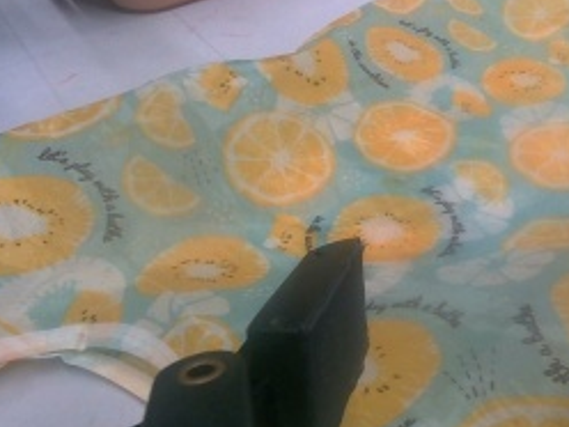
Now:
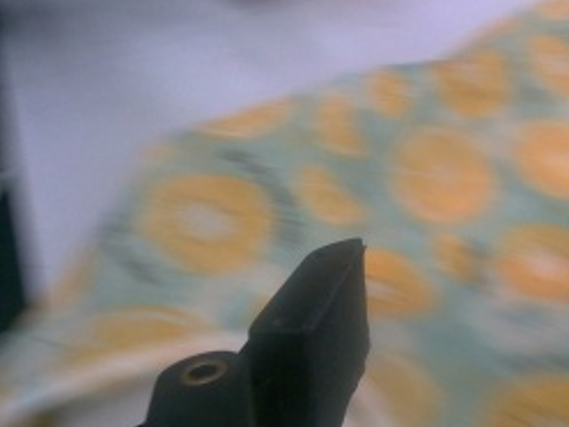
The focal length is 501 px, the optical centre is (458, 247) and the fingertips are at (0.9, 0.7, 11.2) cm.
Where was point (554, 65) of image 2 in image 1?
[395, 52]
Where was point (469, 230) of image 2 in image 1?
[309, 208]
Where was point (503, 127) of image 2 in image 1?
[343, 111]
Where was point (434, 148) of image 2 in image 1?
[270, 134]
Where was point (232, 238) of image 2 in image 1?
[45, 236]
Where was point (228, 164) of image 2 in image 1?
[35, 164]
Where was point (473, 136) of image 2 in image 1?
[312, 121]
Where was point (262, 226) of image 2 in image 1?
[80, 222]
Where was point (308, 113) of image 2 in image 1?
[129, 108]
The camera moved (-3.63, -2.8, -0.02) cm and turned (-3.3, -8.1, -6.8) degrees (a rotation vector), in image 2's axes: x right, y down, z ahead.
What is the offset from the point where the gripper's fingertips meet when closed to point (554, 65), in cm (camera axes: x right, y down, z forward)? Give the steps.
Match in image 1: (395, 52)
Lens distortion: small
Without the rotation = (395, 52) rotated by (3.3, 8.1, 6.8) degrees = (491, 17)
Disparity in x = 491 − 554 = -63 px
Pixels from centre = 491 − 458 = 33 px
Depth = (focal length × move right − pixels from centre × move ahead) ÷ disparity = (501 × (-3.63) − 33 × (-0.02)) ÷ (-63) = (-1818.63 − (-0.66)) ÷ (-63) = -1817.97 ÷ (-63) = 28.9 cm
Right of the camera = (x − centre x) × depth ÷ focal length = (554 − 458) × 28.9 ÷ 501 = 5.5 cm
Down from the camera = (y − centre y) × depth ÷ focal length = (65 − 247) × 28.9 ÷ 501 = -10.5 cm
Offset = (right, down, depth) − fingertips = (5.5, -10.5, 28.9) − (0.9, 0.7, 11.2) = (4.6, -11.2, 17.7) cm
Between the fingers? no
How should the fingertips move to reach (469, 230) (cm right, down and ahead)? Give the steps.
Match in image 1: (309, 208)
Lens distortion: small
Without the rotation = (309, 208) rotated by (3.3, 8.1, 6.8) degrees = (390, 168)
Disparity in x = 390 − 469 = -79 px
Pixels from centre = 390 − 458 = -68 px
Depth = (focal length × move right − pixels from centre × move ahead) ÷ disparity = (501 × (-3.63) − (-68) × (-0.02)) ÷ (-79) = (-1818.63 − 1.36) ÷ (-79) = -1819.99 ÷ (-79) = 23.0 cm
Right of the camera = (x − centre x) × depth ÷ focal length = (469 − 458) × 23.0 ÷ 501 = 0.5 cm
Down from the camera = (y − centre y) × depth ÷ focal length = (230 − 247) × 23.0 ÷ 501 = -0.8 cm
Offset = (right, down, depth) − fingertips = (0.5, -0.8, 23.0) − (0.9, 0.7, 11.2) = (-0.4, -1.5, 11.8) cm
Between the fingers? no
